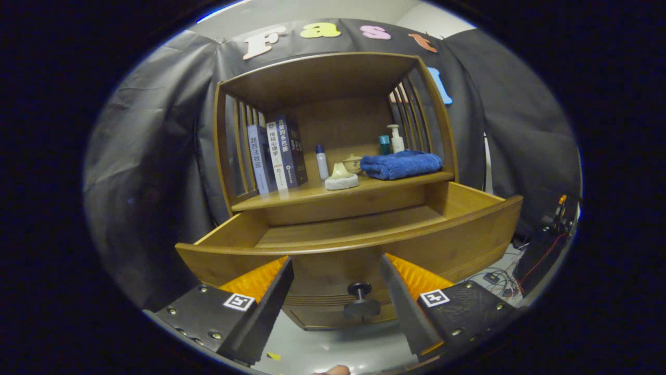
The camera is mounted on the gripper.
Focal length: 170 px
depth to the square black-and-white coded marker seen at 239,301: 6 centimetres.
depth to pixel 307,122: 63 centimetres.
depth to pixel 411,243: 15 centimetres.
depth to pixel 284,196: 40 centimetres.
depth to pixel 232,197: 36 centimetres.
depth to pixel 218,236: 25 centimetres.
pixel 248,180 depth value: 48 centimetres.
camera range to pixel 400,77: 41 centimetres.
